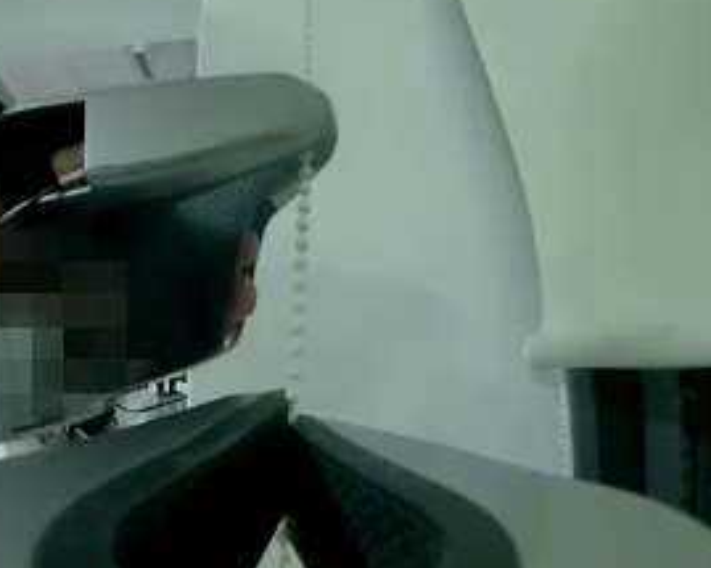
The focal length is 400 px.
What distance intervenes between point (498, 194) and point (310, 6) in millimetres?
212

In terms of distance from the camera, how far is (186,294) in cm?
15.1

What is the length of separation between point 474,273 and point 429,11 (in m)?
0.22

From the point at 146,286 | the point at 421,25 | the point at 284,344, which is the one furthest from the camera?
the point at 421,25

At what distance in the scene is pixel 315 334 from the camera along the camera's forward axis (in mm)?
246

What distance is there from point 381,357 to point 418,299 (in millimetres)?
43

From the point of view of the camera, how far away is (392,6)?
286 millimetres

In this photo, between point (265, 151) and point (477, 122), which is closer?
point (265, 151)

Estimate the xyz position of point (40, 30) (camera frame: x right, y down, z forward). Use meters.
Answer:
(-1.437, -1.143, 1.245)

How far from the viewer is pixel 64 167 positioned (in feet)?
0.34

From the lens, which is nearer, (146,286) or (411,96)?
(146,286)

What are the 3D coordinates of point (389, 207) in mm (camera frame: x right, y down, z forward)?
(23, -50, 262)

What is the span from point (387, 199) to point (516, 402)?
0.517 ft

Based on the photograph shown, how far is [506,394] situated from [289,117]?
0.726 feet

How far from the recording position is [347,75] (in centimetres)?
27.1

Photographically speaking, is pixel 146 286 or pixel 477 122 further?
pixel 477 122

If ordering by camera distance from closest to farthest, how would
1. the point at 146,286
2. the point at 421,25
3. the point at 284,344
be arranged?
the point at 146,286 → the point at 284,344 → the point at 421,25

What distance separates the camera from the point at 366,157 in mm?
264

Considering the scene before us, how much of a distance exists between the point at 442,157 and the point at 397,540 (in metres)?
0.25

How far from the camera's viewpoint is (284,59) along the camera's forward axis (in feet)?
0.87

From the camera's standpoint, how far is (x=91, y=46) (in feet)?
4.38

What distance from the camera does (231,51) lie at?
261 mm

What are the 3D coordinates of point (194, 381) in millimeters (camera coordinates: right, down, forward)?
(-92, 60, 222)
